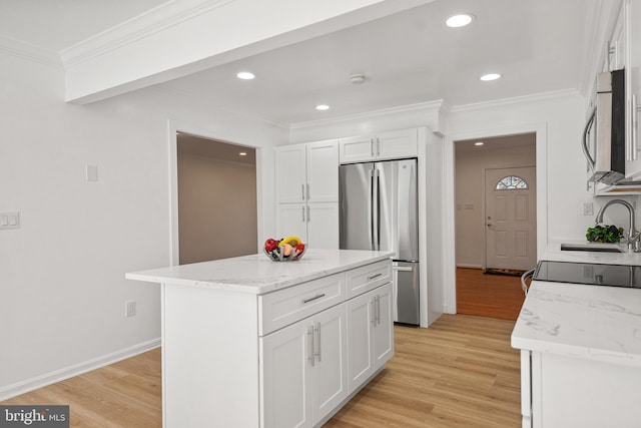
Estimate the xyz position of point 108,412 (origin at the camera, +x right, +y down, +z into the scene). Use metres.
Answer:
(-1.30, 1.21, 2.42)

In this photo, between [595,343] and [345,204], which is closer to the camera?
[595,343]

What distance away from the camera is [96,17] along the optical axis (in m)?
2.34

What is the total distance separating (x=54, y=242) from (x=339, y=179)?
2.81 m

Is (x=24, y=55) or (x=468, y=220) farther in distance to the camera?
(x=468, y=220)

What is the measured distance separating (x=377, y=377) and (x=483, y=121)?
3.02 metres

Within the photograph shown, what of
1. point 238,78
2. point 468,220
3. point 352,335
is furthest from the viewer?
point 468,220

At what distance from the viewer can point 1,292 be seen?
2.62 metres

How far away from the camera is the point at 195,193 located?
770cm

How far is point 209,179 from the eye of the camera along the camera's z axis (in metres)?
7.98

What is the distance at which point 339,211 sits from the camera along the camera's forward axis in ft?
15.1

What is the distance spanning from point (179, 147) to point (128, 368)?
4.48m

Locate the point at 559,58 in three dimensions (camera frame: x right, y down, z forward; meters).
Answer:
(1.86, -1.21, 3.09)

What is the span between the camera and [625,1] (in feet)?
4.84

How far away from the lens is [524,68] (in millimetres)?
3309

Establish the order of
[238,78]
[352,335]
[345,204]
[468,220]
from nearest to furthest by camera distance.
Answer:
1. [352,335]
2. [238,78]
3. [345,204]
4. [468,220]

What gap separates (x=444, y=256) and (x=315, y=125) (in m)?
2.31

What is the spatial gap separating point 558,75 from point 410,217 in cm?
182

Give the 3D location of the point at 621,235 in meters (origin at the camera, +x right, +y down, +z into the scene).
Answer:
(2.68, 0.19, 3.52)

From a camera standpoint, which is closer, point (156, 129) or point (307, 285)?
point (307, 285)

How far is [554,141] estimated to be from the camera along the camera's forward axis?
4027 mm

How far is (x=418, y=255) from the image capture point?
13.6 ft

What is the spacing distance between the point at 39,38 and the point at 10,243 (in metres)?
1.38
